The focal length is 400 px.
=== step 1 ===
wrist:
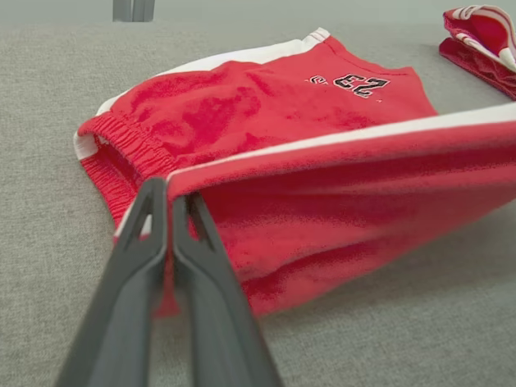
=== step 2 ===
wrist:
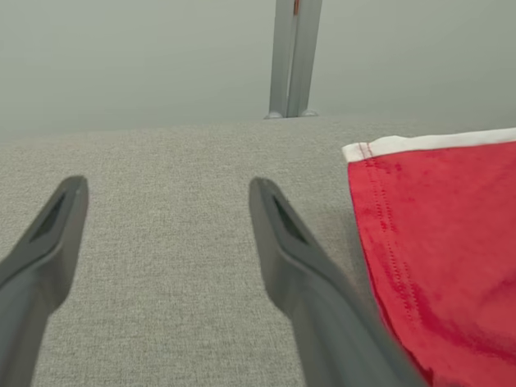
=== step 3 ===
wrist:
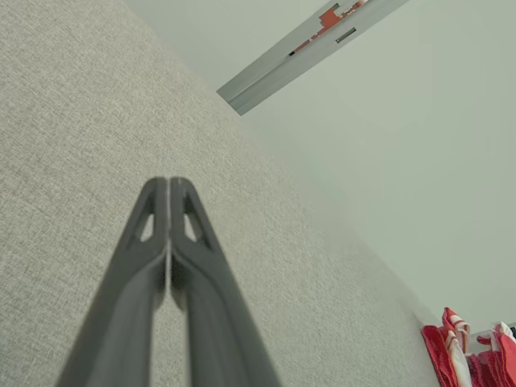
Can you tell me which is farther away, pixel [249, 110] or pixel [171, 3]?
Pixel [249, 110].
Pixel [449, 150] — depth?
About 87.8 cm.
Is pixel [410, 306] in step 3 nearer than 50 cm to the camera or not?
No.
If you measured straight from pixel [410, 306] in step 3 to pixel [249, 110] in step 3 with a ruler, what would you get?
About 42.8 cm.
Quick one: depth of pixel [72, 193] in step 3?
About 20.0 cm.
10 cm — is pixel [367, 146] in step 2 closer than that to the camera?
No.
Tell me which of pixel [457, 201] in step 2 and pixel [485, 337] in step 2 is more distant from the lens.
Pixel [457, 201] in step 2.
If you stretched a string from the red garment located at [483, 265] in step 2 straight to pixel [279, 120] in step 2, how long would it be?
About 28.9 cm.
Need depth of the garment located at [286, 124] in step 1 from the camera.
About 29.1 cm.
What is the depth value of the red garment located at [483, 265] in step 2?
About 23.7 cm.
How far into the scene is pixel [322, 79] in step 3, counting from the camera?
About 76.9 cm.
